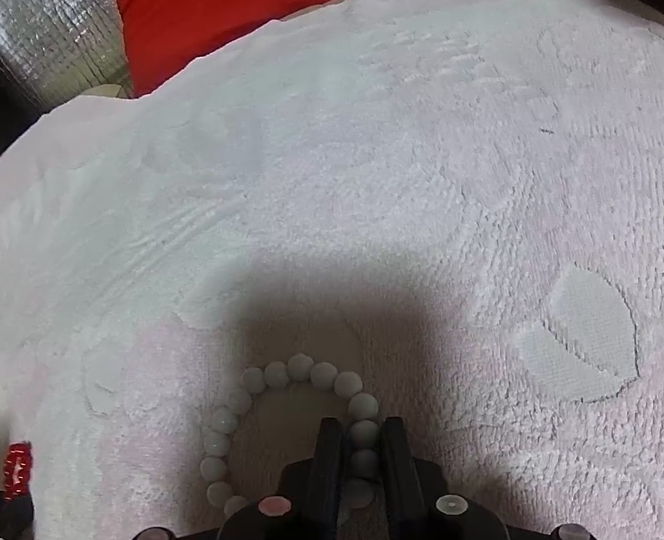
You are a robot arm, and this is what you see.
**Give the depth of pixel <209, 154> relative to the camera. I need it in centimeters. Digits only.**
25.8

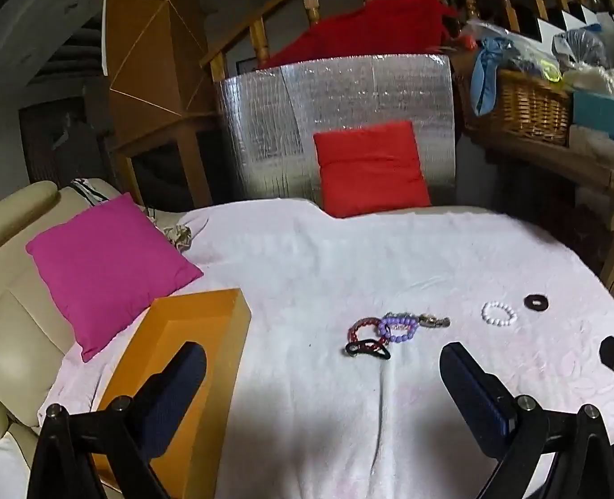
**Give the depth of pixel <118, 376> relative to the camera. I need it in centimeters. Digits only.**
33.6

